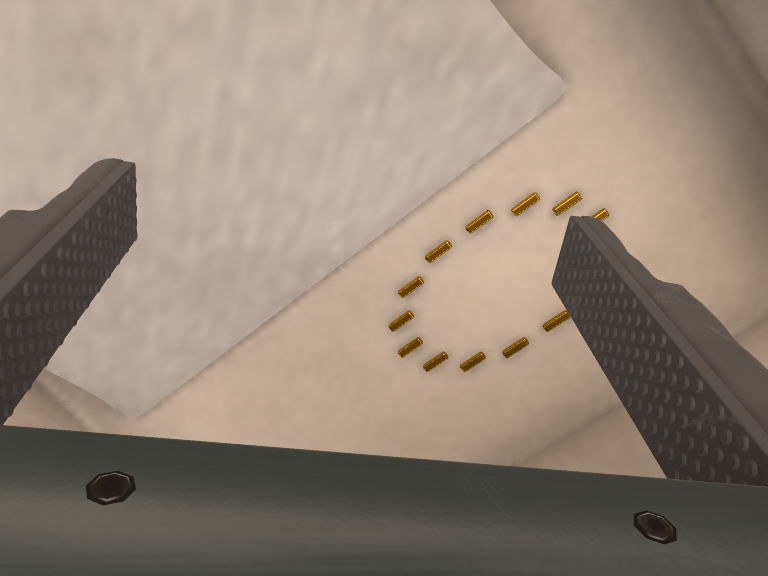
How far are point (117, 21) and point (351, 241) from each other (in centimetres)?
12.7

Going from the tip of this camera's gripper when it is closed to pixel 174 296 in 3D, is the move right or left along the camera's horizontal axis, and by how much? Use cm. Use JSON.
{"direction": "left", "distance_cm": 8.1}

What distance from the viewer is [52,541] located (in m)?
0.06

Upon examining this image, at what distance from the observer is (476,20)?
0.795 feet

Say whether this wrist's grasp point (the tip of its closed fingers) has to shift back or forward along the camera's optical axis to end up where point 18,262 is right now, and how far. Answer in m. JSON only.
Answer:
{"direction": "back", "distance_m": 0.075}

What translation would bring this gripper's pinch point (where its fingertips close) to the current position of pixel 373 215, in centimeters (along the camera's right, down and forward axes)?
(0.4, -1.2, 8.4)

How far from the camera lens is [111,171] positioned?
0.18m

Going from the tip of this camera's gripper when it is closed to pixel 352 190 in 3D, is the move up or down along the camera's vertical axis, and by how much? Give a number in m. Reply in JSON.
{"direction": "up", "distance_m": 0.021}

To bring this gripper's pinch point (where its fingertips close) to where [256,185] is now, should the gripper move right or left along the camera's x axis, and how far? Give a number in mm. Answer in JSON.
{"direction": "left", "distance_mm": 41}

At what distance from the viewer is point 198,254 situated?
0.28 meters

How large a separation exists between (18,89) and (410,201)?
15.0cm

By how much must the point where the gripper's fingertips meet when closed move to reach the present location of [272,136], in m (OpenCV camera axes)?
(-0.032, -0.037, 0.044)

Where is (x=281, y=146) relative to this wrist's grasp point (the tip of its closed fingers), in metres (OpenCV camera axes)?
(-0.030, -0.034, 0.047)

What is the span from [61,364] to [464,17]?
8.90 inches

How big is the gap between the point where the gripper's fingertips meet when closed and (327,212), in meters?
0.08

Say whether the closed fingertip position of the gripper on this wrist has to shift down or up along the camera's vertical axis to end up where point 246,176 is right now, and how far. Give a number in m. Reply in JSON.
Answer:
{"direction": "up", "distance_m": 0.024}

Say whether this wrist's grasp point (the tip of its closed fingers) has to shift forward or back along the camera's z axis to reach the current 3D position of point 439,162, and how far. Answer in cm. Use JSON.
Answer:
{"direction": "forward", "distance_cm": 7.3}

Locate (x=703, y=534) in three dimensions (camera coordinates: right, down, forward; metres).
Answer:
(0.035, 0.027, 0.076)

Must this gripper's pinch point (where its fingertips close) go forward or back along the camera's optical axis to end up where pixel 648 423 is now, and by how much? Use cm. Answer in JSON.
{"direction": "back", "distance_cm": 6.0}

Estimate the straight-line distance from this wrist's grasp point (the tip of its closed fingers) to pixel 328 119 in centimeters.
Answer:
6.3
